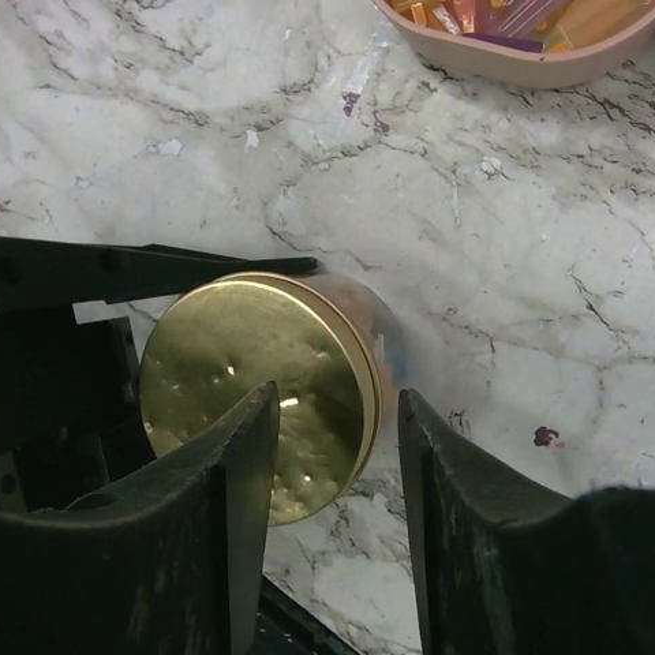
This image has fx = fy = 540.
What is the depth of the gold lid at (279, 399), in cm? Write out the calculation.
Real span ~ 8.0 cm
Edges: (157, 325), (367, 452)
Span in the image = sqrt((367 - 157)**2 + (452 - 325)**2) = 245 px
Distance = focal length * real span / span in the image = 540 * 8.0 / 245 = 17.6 cm
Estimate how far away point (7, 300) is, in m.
0.146
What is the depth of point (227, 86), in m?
0.228
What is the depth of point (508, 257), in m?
0.203
